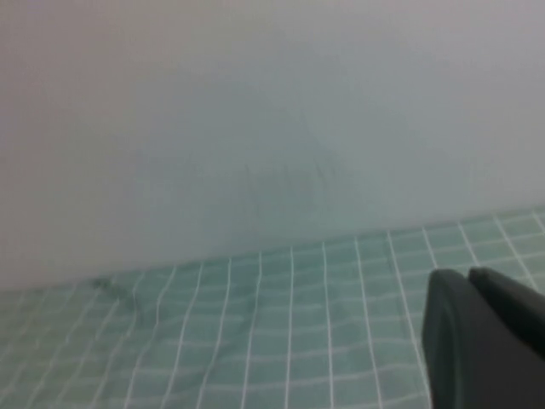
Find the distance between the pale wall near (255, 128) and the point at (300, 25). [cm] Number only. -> 14.2
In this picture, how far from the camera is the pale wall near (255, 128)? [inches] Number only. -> 26.5
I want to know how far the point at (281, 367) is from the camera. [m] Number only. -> 0.579
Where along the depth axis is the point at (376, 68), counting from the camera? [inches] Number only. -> 24.2
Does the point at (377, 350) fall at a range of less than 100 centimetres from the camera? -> Yes
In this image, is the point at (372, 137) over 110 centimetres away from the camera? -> No
